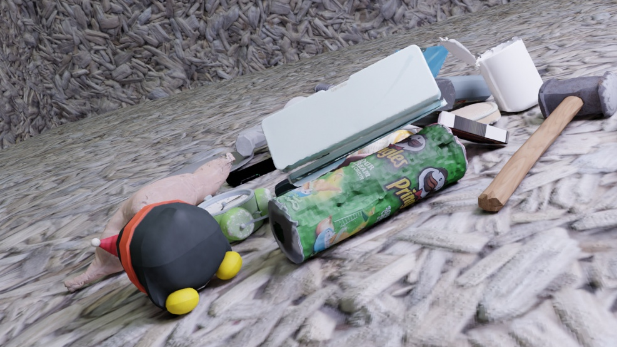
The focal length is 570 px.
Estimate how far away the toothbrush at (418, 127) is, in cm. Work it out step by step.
Edge pixels: (401, 127), (481, 122)
True size parallel to the image plane: about 10.7 cm
Apparent size = sqrt((481 - 401)^2 + (127 - 122)^2) = 80 px
Depth = focal length * true size / apparent size = 570 * 10.7 / 80 = 76.2 cm
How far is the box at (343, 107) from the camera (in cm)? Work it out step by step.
Edge pixels: (272, 157), (435, 75)
True size parallel to the image plane: about 20.7 cm
Apparent size = sqrt((435 - 272)^2 + (157 - 75)^2) = 182 px
Depth = focal length * true size / apparent size = 570 * 20.7 / 182 = 64.8 cm
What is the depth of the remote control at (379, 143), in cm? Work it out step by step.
Edge pixels: (349, 157), (413, 126)
True size parallel to the image plane: about 9.9 cm
Apparent size = sqrt((413 - 349)^2 + (157 - 126)^2) = 71 px
Depth = focal length * true size / apparent size = 570 * 9.9 / 71 = 79.5 cm
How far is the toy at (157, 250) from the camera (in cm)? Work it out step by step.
Edge pixels: (127, 222), (195, 307)
True size parallel to the image plane: about 10.9 cm
Apparent size = sqrt((195 - 127)^2 + (307 - 222)^2) = 109 px
Depth = focal length * true size / apparent size = 570 * 10.9 / 109 = 57.0 cm
